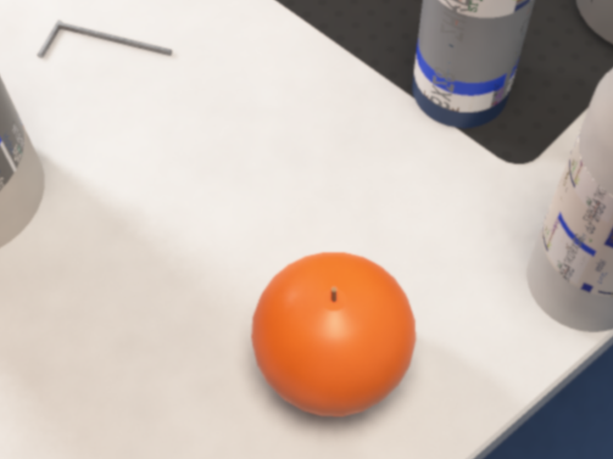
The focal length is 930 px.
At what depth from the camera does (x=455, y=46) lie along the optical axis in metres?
0.473

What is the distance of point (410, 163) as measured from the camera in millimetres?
518

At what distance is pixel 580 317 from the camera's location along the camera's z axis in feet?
1.486

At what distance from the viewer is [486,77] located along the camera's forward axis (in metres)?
0.490

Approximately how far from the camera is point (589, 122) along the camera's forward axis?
14.43 inches

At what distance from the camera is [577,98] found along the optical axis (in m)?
0.537

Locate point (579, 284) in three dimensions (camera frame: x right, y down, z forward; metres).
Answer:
(0.126, 0.025, 0.430)

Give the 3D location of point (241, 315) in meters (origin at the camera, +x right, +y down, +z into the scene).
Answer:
(-0.033, 0.044, 0.473)

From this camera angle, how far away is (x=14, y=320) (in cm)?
47.4

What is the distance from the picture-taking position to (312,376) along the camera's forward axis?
39.6cm

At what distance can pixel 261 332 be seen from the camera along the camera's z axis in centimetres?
41.1

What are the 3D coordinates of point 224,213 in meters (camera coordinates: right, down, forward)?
(-0.044, -0.008, 0.504)
